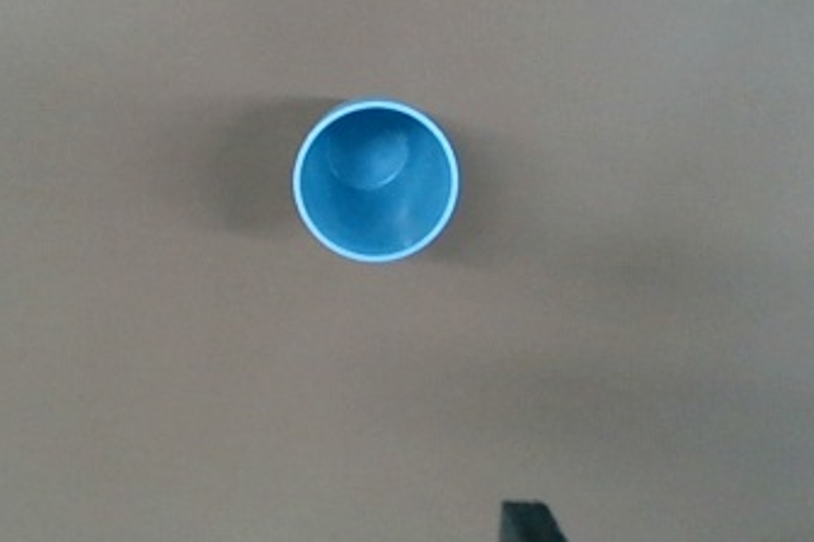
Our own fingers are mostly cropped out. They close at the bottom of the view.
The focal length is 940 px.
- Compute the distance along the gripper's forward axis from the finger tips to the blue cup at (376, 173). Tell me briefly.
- 39.4 cm from the fingertips.
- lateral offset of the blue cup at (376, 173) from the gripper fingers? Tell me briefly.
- 6.3 cm to the right, approximately.
